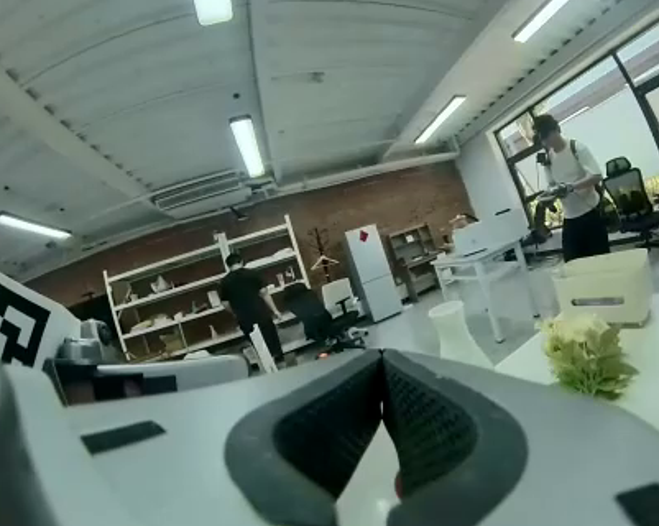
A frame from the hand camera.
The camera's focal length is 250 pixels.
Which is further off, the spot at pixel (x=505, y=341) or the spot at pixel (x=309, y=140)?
The spot at pixel (x=309, y=140).
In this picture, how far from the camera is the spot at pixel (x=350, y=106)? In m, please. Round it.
Around 2.6 meters.
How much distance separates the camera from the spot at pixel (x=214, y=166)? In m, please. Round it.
Around 3.2 meters.
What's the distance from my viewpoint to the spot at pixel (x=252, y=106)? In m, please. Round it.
Around 2.2 meters.
